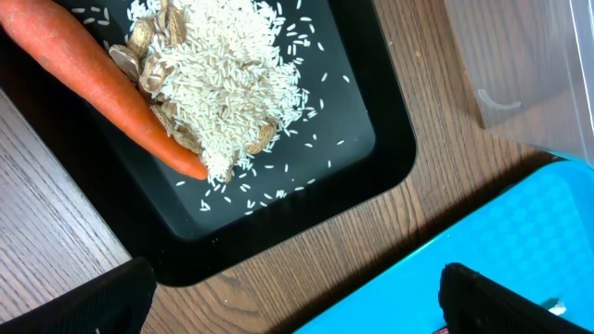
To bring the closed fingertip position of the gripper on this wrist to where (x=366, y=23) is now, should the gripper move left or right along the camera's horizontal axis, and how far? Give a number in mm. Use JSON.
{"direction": "right", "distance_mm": 40}

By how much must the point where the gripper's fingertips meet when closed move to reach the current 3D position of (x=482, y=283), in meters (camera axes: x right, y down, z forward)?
(0.048, -0.004, -0.018)

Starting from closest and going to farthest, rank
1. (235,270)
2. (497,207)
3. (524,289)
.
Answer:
(235,270) → (497,207) → (524,289)

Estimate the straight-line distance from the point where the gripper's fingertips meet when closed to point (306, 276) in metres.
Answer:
0.167

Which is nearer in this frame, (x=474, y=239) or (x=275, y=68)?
(x=275, y=68)

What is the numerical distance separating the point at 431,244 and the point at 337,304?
9.5cm

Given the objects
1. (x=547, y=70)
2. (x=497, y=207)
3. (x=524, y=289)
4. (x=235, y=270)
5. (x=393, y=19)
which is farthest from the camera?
(x=524, y=289)

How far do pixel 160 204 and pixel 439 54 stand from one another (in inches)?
8.88

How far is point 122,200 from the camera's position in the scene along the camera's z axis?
7.32 inches

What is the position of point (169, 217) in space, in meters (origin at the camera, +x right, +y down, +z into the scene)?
(-0.092, 0.035, 0.213)

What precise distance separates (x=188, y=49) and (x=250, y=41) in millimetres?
37

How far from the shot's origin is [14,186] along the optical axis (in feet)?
0.639

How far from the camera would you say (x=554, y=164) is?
249mm

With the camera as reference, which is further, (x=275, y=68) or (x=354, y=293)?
(x=354, y=293)

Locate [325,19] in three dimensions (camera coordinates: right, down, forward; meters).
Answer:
(0.017, -0.095, 0.194)

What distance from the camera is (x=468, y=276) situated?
0.082 meters

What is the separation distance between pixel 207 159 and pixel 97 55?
0.082 m

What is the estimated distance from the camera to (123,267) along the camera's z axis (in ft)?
0.268

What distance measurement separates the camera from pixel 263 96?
0.192 meters

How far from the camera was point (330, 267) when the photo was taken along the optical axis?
0.831ft

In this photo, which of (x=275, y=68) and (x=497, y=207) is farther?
(x=497, y=207)

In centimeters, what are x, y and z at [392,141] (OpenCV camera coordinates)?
(6.4, -1.8, 20.7)

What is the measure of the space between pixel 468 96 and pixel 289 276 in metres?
0.200

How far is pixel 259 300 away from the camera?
25.1 cm

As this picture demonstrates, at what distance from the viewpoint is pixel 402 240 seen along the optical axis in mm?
258

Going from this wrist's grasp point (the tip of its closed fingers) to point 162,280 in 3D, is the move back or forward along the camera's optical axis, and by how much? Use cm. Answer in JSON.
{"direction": "forward", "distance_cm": 8.8}

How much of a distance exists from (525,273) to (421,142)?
183mm
